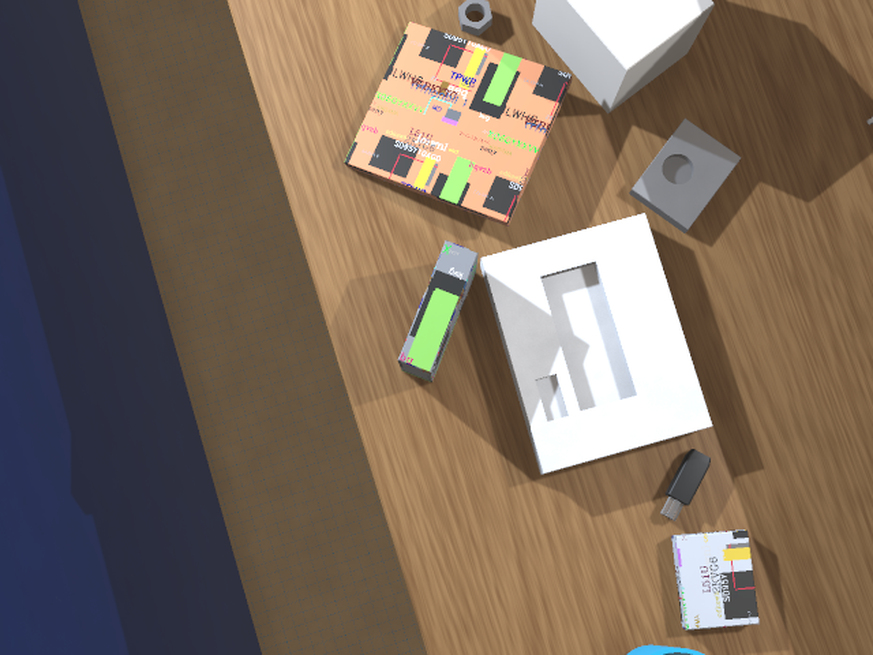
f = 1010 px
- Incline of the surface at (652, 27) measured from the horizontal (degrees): 0
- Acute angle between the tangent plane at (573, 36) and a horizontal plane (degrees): 90
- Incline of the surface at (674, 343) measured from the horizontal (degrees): 0
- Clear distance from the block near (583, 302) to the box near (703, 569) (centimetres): 7
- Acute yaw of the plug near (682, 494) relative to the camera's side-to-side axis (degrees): 61
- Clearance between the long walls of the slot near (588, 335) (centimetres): 5
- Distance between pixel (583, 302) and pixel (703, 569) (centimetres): 22
